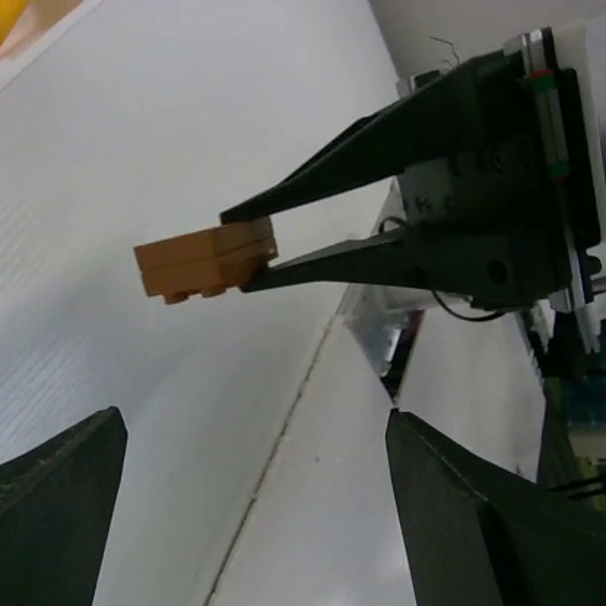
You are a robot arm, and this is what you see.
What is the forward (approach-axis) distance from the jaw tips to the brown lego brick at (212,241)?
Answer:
Around 7.6 centimeters to go.
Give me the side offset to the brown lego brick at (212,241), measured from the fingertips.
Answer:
About 1.6 centimeters left, I think.
